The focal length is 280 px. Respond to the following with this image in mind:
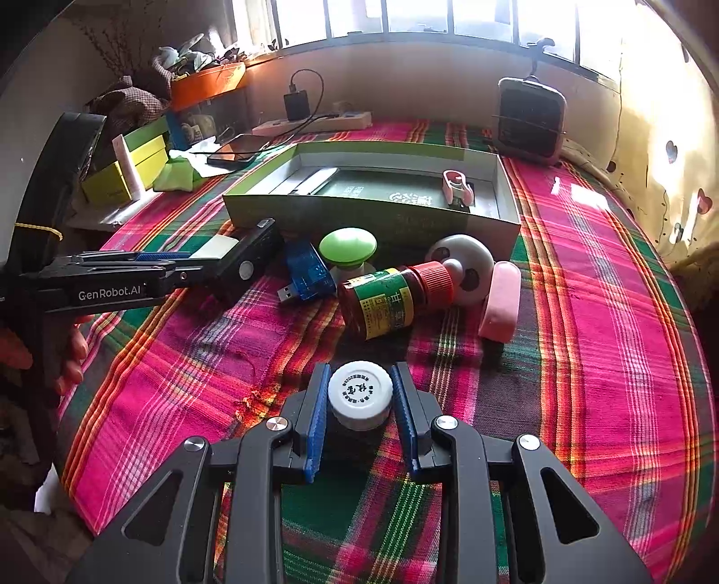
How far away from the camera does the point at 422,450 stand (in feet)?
0.232

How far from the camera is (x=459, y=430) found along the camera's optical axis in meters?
0.074

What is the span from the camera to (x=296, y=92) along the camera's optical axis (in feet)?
1.450

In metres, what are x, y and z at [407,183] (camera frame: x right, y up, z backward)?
(0.052, 0.122, -0.265)

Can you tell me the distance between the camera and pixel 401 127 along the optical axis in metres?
0.454

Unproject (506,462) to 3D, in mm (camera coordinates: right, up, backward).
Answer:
(44, -47, -63)

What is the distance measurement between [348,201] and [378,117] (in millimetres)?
502

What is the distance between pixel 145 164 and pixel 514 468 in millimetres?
717

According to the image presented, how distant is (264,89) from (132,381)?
75.8 centimetres

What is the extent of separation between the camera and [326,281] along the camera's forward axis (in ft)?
0.532

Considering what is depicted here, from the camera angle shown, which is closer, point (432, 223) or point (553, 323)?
point (553, 323)

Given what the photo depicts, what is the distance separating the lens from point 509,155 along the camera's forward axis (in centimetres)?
34.2

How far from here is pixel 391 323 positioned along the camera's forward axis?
134mm

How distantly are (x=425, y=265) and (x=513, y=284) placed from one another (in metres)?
0.052

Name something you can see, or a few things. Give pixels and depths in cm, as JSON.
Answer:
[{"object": "box", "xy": [360, 216], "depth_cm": 18.9}, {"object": "pink case", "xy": [501, 301], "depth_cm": 13.0}, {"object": "white cap", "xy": [360, 395], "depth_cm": 10.6}, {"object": "blue USB stick", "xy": [308, 274], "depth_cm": 16.6}, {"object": "red-capped brown bottle", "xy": [387, 299], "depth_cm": 13.0}]

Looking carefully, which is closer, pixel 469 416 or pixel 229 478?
pixel 229 478

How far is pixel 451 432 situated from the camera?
0.239ft

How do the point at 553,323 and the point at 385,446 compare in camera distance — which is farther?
the point at 553,323
